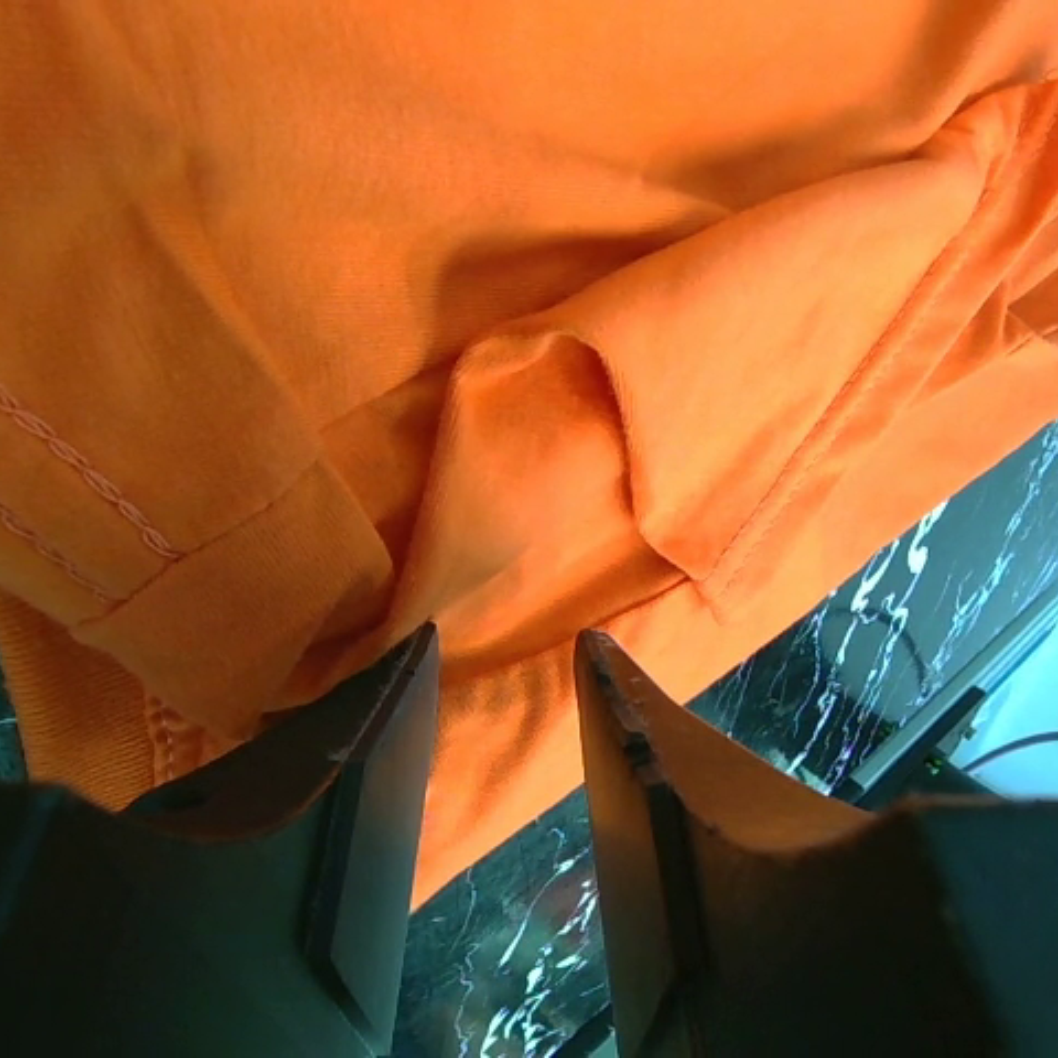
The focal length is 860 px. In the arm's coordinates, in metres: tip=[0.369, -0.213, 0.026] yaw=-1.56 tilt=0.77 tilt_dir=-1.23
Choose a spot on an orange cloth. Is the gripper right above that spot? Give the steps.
Orange cloth: pixel (276, 336)
Spot straight below the gripper: (472, 625)
Gap right in the image ≈ -0.025 m
Gap up in the image ≈ 0.059 m
Image right, in the arm's axes = (cos(yaw), sin(yaw)) = (cos(-1.56), sin(-1.56)) = (0.011, -1.000)
Image up, in the arm's axes = (-sin(yaw), cos(yaw)) = (1.000, 0.011)
Move = gap right × image right + gap up × image up = -0.025 × (0.011, -1.000) + 0.059 × (1.000, 0.011) = (0.059, 0.026) m
Target = tip + move = (0.369, -0.213) + (0.059, 0.026) = (0.428, -0.187) m
Length of the move = √(0.059² + 0.026²) = 0.064 m
Lined up (within 0.02 m)? 0.064 ≥ 0.02, so no
